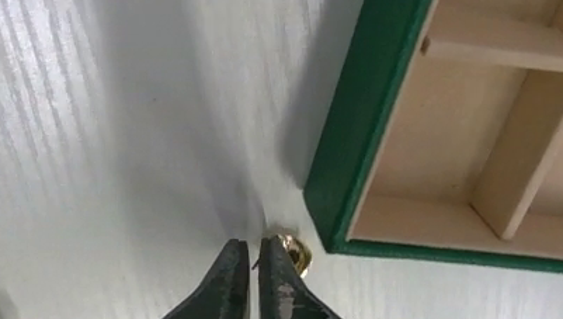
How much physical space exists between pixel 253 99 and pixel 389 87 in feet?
0.110

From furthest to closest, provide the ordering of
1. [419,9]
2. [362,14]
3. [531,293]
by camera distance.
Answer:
[531,293] > [362,14] > [419,9]

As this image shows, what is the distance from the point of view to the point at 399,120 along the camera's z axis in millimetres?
137

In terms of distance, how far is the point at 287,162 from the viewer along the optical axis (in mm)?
143

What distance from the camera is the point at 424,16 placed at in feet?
0.348

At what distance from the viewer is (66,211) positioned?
139mm

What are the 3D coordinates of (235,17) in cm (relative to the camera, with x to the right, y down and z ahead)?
(-1.0, -2.9, 12.4)

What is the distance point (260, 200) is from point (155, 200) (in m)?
0.025

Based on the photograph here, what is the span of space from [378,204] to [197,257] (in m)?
0.047

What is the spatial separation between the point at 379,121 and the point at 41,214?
80 mm

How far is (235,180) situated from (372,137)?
40 millimetres

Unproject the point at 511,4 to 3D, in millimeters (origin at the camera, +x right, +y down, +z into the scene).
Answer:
(48, -32, 128)

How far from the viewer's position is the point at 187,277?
15.5 cm

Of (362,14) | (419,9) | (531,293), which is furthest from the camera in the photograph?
(531,293)

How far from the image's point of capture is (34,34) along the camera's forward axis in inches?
4.65

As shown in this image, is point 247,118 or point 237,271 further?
point 247,118

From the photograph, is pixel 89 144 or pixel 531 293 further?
pixel 531 293

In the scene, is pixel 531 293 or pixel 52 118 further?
pixel 531 293

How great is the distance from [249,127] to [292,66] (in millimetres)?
17

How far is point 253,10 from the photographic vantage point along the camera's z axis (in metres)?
0.124

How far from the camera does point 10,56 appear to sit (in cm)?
11.9

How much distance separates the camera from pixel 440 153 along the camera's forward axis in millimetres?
144

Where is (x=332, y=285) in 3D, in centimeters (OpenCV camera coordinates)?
(1.4, 3.5, 16.6)
